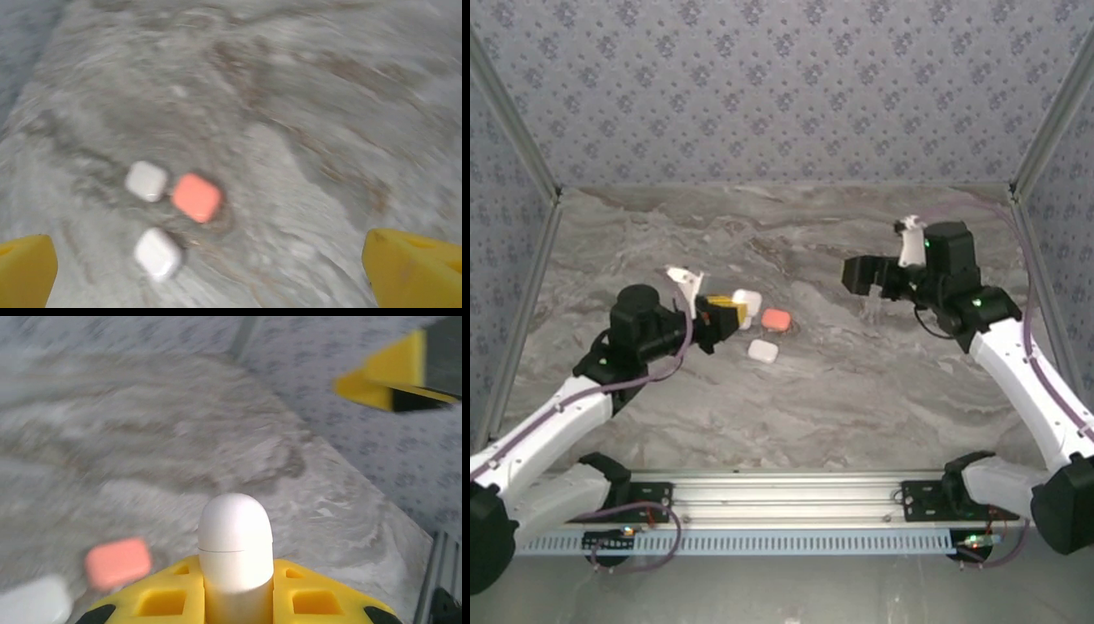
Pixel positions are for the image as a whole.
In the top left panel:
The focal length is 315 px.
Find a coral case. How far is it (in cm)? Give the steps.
Location: (197, 198)
Opposite edges: (176, 184), (217, 211)
Size in the image = sqrt((217 - 176)^2 + (211 - 184)^2) = 49 px
Physical size: about 5.9 cm
Distance from the camera = focal length * physical size / size in the image = 315 * 5.9 / 49 = 37.9 cm
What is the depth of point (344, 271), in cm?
27.8
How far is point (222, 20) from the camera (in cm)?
48.3
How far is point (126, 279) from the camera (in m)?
0.379
